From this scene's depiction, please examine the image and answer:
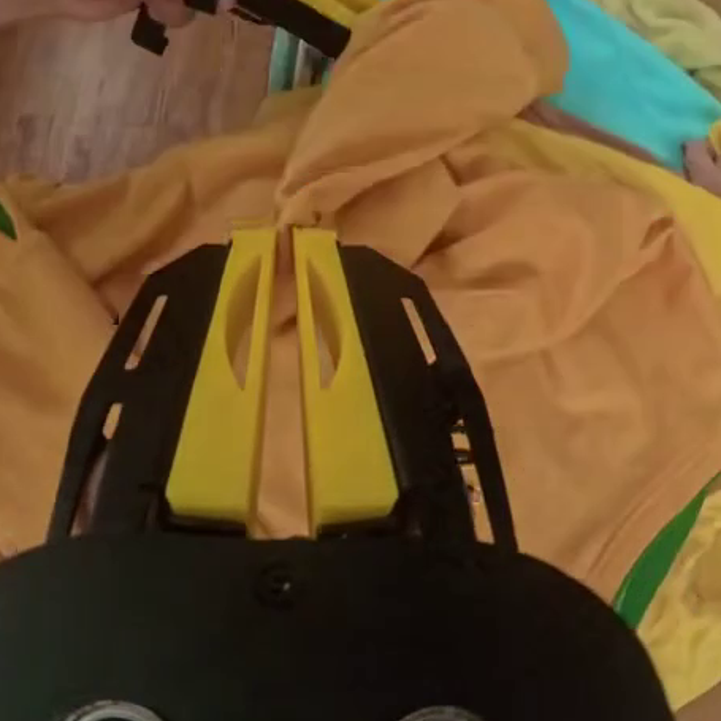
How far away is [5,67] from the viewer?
765 millimetres

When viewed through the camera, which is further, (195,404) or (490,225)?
(490,225)

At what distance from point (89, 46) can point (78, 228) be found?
99.5 centimetres

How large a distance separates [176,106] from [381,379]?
100.0 centimetres

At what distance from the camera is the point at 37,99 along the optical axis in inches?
31.07

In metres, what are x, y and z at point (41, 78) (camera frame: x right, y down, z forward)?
(-0.815, -0.687, 0.780)

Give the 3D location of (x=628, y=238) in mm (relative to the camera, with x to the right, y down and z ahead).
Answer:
(169, -64, 249)

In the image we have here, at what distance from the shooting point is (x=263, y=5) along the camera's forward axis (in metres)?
0.16

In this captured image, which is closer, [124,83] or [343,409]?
[343,409]

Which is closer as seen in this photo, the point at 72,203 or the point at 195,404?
the point at 195,404

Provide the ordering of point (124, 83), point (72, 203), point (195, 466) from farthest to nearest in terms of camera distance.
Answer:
point (124, 83) → point (72, 203) → point (195, 466)

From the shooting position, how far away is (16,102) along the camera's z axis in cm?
78.6

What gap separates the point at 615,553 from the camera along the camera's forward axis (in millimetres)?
296

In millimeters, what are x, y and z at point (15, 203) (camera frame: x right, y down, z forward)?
(-213, -86, 208)

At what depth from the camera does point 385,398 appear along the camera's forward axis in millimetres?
80

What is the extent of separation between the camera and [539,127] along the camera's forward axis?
25.1cm

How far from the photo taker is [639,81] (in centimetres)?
28.9

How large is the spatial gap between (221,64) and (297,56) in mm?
732

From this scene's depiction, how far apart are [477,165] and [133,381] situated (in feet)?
0.74

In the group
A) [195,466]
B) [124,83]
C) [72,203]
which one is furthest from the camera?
[124,83]

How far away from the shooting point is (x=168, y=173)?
0.24m

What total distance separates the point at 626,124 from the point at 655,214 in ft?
0.34

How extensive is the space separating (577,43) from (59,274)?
414 mm
